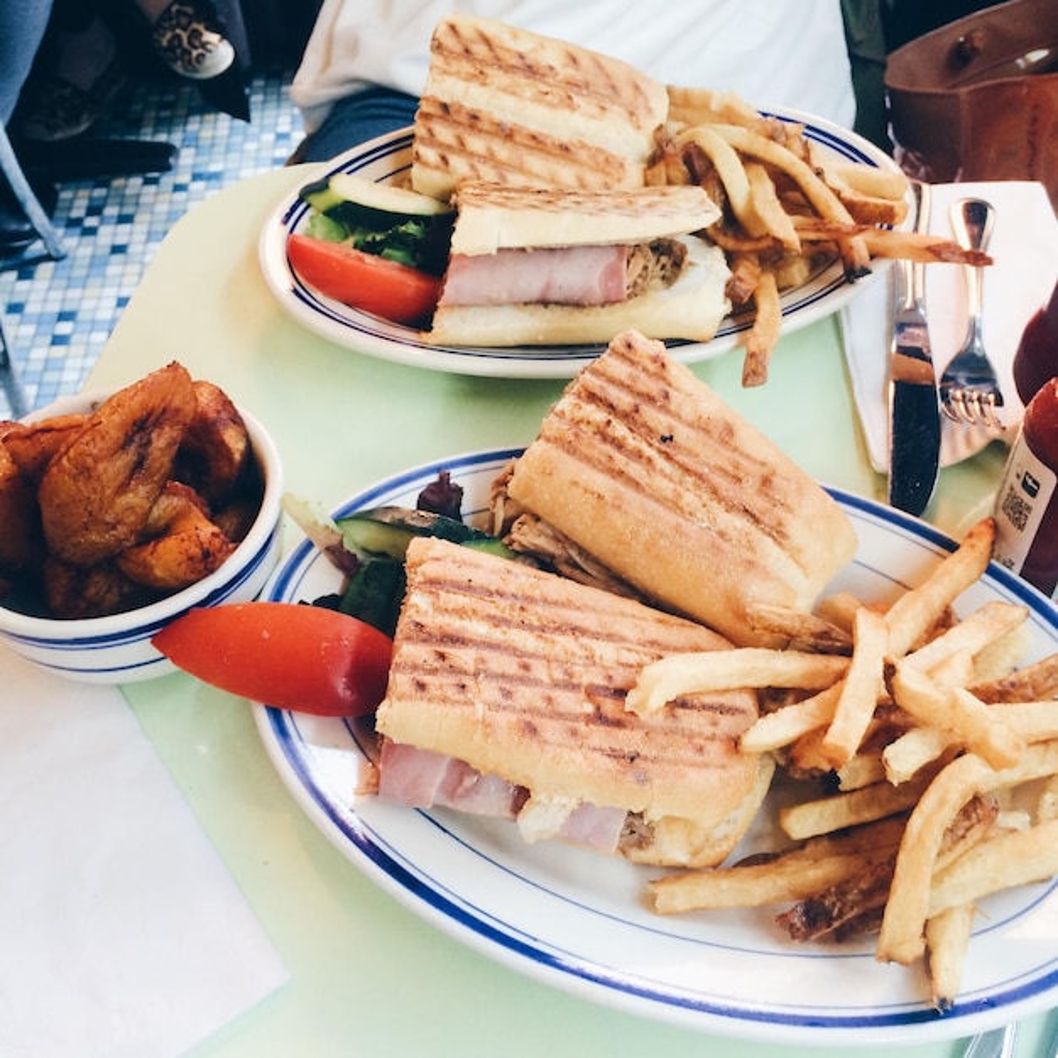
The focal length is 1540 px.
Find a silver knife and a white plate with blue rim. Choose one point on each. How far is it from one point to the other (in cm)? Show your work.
Silver knife: at (913, 384), depth: about 66.6 cm
White plate with blue rim: at (528, 359), depth: about 67.2 cm
Offset across the image: about 16.7 cm
Depth offset = 67.2 - 66.6 = 0.6 cm
Straight-line distance = sqrt(offset across the image^2 + depth offset^2) = sqrt(16.7^2 + 0.6^2) = 16.7 cm
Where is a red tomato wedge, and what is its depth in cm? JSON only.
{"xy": [283, 656], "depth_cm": 52.8}
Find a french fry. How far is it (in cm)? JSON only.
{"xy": [778, 871], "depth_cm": 50.2}
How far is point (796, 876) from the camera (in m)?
0.500
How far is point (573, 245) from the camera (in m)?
0.679
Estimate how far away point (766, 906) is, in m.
0.511
